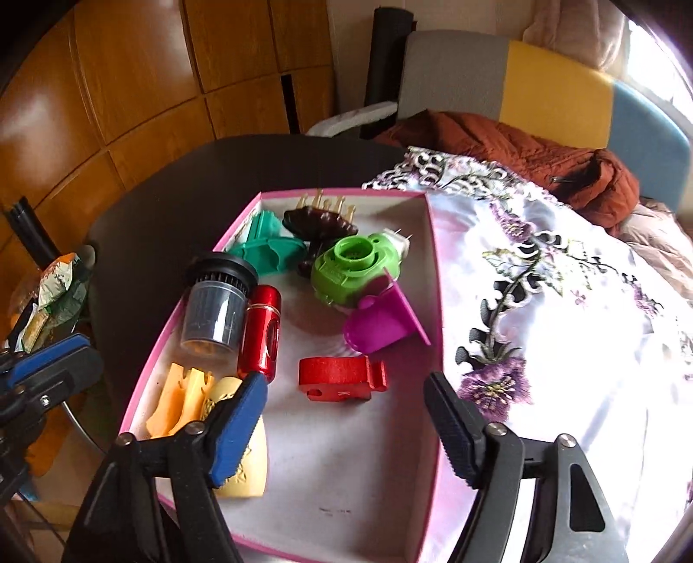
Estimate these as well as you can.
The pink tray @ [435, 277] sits 17.5 centimeters from the camera.
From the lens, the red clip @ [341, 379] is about 13.0 centimeters away.
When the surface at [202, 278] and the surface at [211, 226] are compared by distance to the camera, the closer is the surface at [202, 278].
